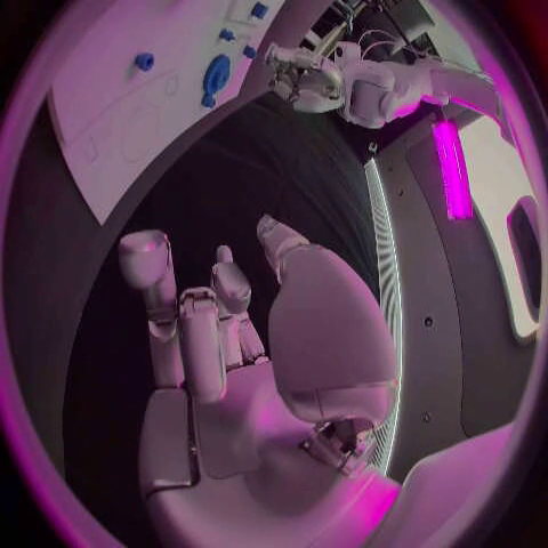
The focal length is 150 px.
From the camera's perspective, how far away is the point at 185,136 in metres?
0.225

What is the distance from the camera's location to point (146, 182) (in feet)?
0.638

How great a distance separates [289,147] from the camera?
1039 mm

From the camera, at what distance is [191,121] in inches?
8.17

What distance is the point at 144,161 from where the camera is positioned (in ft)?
0.523

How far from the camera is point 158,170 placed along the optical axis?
0.210 meters

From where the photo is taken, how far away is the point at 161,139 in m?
0.167

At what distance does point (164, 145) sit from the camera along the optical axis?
0.602 ft
